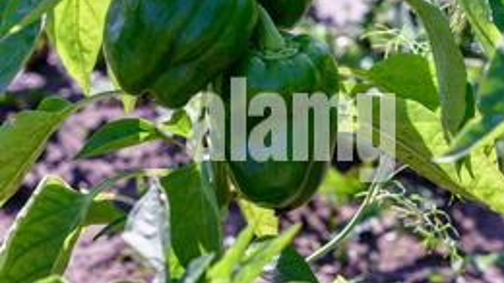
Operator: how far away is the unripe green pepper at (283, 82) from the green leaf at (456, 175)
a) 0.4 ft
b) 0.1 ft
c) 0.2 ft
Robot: a)
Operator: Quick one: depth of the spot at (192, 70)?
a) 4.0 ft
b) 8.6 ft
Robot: a)
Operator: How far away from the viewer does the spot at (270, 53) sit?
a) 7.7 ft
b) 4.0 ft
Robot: b)
